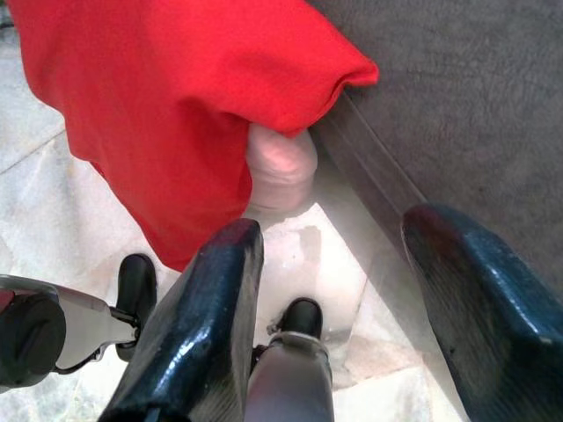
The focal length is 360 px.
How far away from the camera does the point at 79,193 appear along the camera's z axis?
2.269 feet

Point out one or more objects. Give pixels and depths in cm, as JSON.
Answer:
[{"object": "pillow", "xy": [158, 105], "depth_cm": 23.8}, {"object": "pale inner cushion", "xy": [279, 162], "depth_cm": 33.2}]

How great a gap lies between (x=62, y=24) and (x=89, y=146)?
0.141 meters

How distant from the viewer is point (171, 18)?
203 mm

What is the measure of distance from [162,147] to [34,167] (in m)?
0.599

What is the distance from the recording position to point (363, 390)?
2.005 ft

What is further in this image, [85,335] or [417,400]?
[417,400]

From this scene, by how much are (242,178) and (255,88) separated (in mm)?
128

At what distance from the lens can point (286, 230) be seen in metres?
0.640

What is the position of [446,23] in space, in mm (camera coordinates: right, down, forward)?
(94, -107, 200)

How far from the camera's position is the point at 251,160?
0.323 m

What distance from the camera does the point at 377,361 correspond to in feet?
2.006

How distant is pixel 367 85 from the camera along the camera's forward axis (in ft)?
0.742

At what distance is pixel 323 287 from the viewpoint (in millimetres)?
628

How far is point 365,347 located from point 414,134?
488mm

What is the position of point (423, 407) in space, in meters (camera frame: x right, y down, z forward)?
(0.243, 0.336, 0.601)

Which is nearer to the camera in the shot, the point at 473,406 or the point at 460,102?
the point at 473,406

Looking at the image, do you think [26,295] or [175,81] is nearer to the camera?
[175,81]
